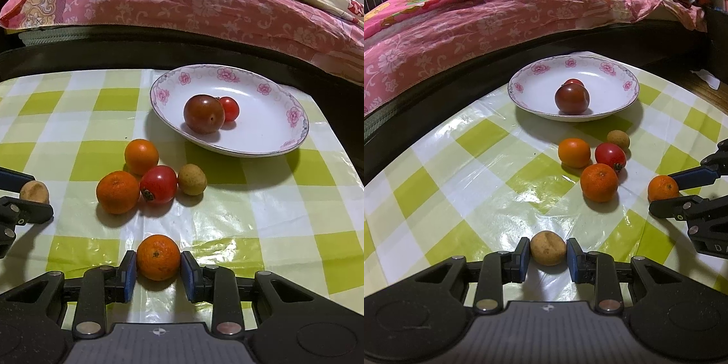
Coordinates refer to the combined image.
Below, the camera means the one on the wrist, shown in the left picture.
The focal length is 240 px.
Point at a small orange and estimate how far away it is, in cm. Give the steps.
Location: (158, 256)
Endpoints: (158, 234), (158, 281)
Span in the image = 281 - 234 = 47 px
True span ≈ 2.9 cm
Distance from the camera = focal length × true span / span in the image = 240 × 2.9 / 47 = 14.8 cm
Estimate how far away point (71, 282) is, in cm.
9.1
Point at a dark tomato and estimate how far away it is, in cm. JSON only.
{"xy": [204, 114], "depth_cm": 21.8}
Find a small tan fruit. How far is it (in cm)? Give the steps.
Location: (192, 179)
Endpoints: (193, 164), (193, 196)
Span in the image = 196 - 164 = 32 px
True span ≈ 2.6 cm
Distance from the camera = focal length × true span / span in the image = 240 × 2.6 / 32 = 19.5 cm
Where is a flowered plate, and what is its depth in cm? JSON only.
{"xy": [293, 114], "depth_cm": 24.5}
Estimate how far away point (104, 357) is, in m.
0.045
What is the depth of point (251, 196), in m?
0.205
